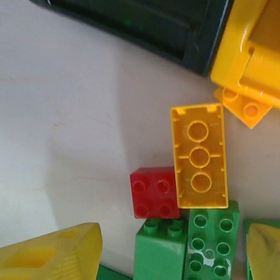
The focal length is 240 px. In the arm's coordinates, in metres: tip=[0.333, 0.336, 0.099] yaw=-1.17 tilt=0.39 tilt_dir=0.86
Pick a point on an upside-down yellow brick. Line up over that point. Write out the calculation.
Upside-down yellow brick: at (199, 154)
Going straight down, the gripper lands at: (191, 190)
Error right in the picture ≈ 0.005 m
Error up in the picture ≈ 0.023 m
Picture right, in the arm's axes = (cos(yaw), sin(yaw)) = (cos(-1.17), sin(-1.17)) = (0.390, -0.921)
Picture up, in the arm's axes = (-sin(yaw), cos(yaw)) = (0.921, 0.390)
Move = error right * picture right + error up * picture up = 0.005 * (0.390, -0.921) + 0.023 * (0.921, 0.390) = (0.023, 0.004) m
New position = tip + move = (0.333, 0.336) + (0.023, 0.004) = (0.356, 0.340) m
Distance to move = sqrt(0.023^2 + 0.004^2) = 0.023 m
Lined up before moving (within 0.02 m)? 0.023 >= 0.02, so no
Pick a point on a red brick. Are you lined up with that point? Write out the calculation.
Red brick: at (154, 192)
Going straight down, the gripper lands at: (191, 190)
Error right in the picture ≈ -0.024 m
Error up in the picture ≈ -0.003 m
Picture right, in the arm's axes = (cos(yaw), sin(yaw)) = (cos(-1.17), sin(-1.17)) = (0.390, -0.921)
Picture up, in the arm's axes = (-sin(yaw), cos(yaw)) = (0.921, 0.390)
Move = error right * picture right + error up * picture up = -0.024 * (0.390, -0.921) + (-0.003) * (0.921, 0.390) = (-0.012, 0.021) m
New position = tip + move = (0.333, 0.336) + (-0.012, 0.021) = (0.321, 0.357) m
Distance to move = sqrt((-0.012)^2 + 0.021^2) = 0.024 m
Lined up (within 0.02 m)? 0.024 >= 0.02, so no
